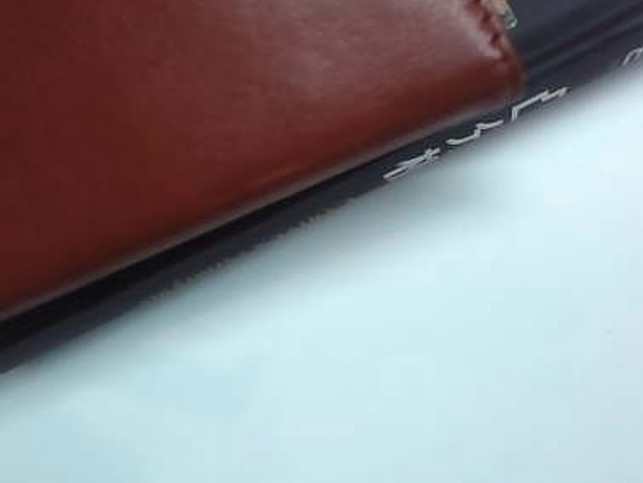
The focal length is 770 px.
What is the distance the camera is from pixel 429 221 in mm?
205

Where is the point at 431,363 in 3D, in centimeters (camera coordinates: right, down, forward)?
(2.8, 3.1, 20.1)

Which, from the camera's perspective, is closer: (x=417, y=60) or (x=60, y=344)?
(x=417, y=60)

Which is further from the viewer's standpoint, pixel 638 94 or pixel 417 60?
pixel 638 94

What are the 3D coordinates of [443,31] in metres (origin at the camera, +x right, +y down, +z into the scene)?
(0.024, -0.043, 0.163)

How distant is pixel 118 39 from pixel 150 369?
0.292ft

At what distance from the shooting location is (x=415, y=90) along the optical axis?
0.163m

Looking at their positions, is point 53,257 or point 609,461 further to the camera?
point 609,461

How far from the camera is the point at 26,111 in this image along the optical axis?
171 mm

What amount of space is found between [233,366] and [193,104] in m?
0.075

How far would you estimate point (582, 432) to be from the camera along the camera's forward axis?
0.196 m

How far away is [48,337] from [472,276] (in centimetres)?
11.1

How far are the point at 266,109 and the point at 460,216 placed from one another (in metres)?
0.065

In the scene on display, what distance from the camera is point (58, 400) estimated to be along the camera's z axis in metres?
0.211

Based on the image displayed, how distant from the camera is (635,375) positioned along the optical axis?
0.643ft

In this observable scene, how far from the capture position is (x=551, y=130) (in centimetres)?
20.3

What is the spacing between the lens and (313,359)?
20.5cm

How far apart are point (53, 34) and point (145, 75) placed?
0.078 ft

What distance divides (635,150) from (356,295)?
77mm

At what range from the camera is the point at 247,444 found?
205 millimetres

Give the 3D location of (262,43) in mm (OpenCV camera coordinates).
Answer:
(-13, -42, 166)
